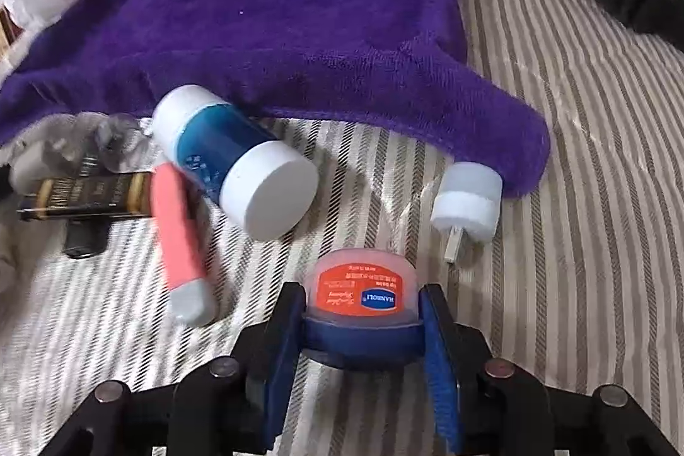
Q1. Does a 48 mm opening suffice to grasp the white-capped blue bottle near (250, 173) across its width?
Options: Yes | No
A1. Yes

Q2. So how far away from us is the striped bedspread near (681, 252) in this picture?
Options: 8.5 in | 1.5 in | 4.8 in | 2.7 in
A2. 4.8 in

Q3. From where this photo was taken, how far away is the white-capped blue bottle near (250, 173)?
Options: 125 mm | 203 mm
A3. 125 mm

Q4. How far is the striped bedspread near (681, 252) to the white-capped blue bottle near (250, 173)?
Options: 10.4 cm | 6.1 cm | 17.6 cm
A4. 17.6 cm

